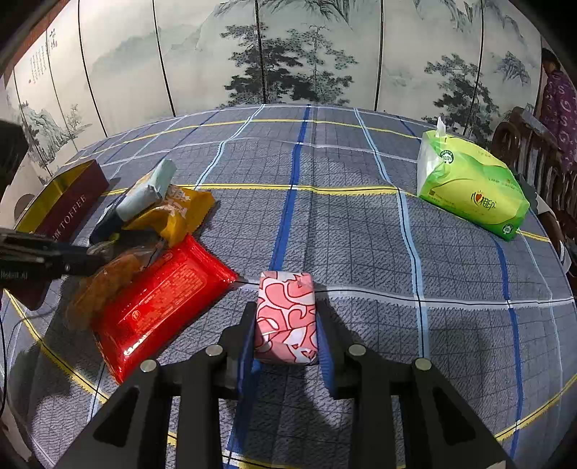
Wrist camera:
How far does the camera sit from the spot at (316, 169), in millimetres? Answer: Approx. 221 millimetres
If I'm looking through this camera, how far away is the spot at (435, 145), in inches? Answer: Approx. 6.6 inches
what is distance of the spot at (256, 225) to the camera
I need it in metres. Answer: Approx. 0.177 metres
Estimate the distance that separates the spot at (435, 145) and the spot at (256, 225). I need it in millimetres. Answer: Approx. 196 millimetres
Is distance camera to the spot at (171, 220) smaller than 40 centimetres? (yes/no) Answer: Yes
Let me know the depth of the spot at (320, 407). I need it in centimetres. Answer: Approx. 9.1 centimetres
